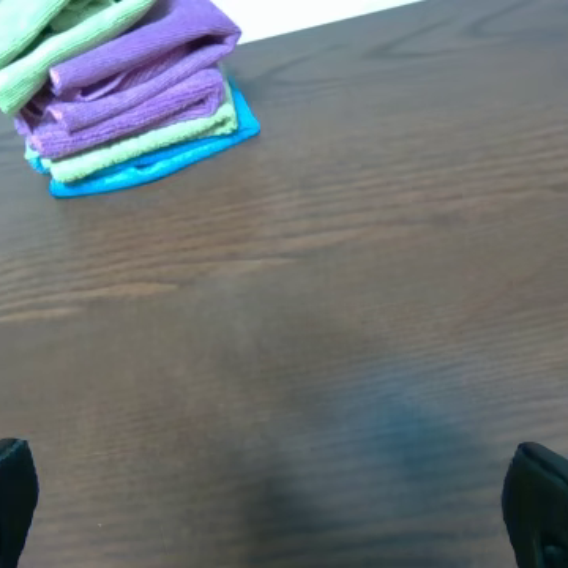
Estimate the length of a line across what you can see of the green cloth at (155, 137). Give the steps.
Physical size ≈ 14.2 cm
Edge pixels: (57, 179), (232, 106)
Size in the image = √((232 - 57)² + (179 - 106)²) = 190 px
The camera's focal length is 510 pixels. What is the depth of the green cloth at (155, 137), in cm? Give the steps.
Depth = focal length · physical size / size in the image = 510 · 14.2 / 190 = 38.1 cm
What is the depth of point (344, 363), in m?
0.259
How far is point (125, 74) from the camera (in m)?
0.355
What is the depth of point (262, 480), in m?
0.226
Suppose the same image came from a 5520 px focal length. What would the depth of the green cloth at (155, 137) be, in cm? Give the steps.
Depth = focal length · physical size / size in the image = 5520 · 14.2 / 190 = 412.5 cm
